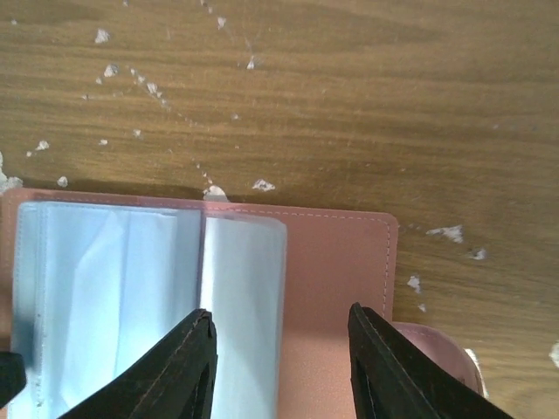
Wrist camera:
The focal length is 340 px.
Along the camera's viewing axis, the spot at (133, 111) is 14.0 cm out.
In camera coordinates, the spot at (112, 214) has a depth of 13.0 cm.
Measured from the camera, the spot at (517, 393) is 12.6 cm away.
